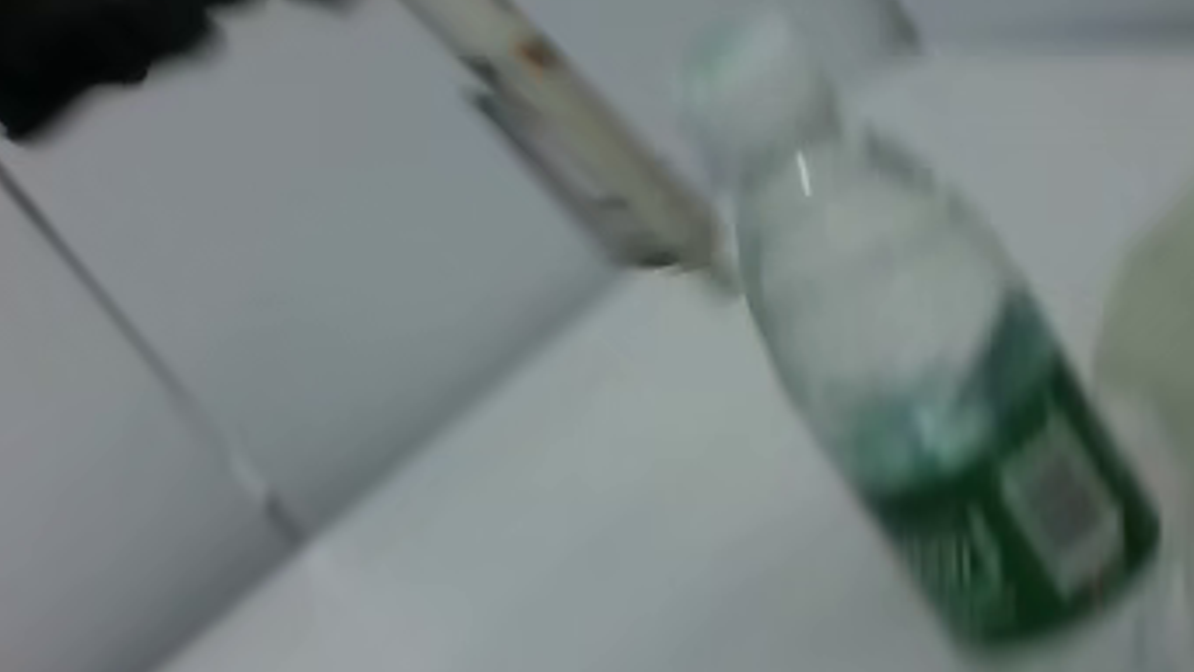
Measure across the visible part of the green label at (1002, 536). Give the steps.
True size ~ 5.5 cm
Edge pixels: (922, 590), (1123, 456)
Apparent size = sqrt((1123 - 922)**2 + (590 - 456)**2) = 242 px
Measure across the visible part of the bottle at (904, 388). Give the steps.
True size ~ 5.6 cm
Edge pixels: (821, 441), (1035, 307)
Apparent size = sqrt((1035 - 821)**2 + (441 - 307)**2) = 252 px
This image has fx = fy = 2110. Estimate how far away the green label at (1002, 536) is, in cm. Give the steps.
Depth = focal length * true size / apparent size = 2110 * 5.5 / 242 = 48.0 cm
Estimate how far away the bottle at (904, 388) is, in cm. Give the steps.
Depth = focal length * true size / apparent size = 2110 * 5.6 / 252 = 46.9 cm
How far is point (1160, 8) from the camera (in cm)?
79.9
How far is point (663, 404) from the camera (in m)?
0.805
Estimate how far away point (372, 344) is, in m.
0.917
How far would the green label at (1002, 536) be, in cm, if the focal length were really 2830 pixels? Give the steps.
Depth = focal length * true size / apparent size = 2830 * 5.5 / 242 = 64.3 cm
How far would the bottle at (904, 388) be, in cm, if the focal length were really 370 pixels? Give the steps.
Depth = focal length * true size / apparent size = 370 * 5.6 / 252 = 8.2 cm
